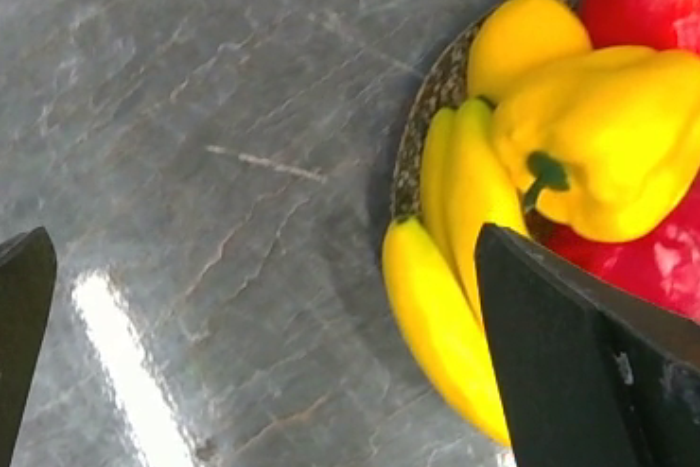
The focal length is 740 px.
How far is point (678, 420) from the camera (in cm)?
7.7
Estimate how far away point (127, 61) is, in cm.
39.9
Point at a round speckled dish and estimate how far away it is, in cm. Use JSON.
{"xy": [443, 89], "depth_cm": 40.0}
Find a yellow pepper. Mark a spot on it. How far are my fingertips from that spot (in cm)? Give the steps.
Where the fingertips would meet: pixel (263, 246), depth ≈ 14.9 cm
Yellow pepper: pixel (604, 131), depth ≈ 28.5 cm
Ahead = object depth − fingertip depth = 28.5 − 14.9 = 13.6 cm
Right of the fingertips ≈ 13.0 cm
Down from the fingertips ≈ -2.7 cm
Distance = √(ahead² + right² + down²) = √(13.6² + 13.0² + (-2.7)²) = 19.0 cm
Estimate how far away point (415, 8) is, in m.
0.420
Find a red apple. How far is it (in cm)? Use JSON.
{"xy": [659, 4], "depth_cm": 35.3}
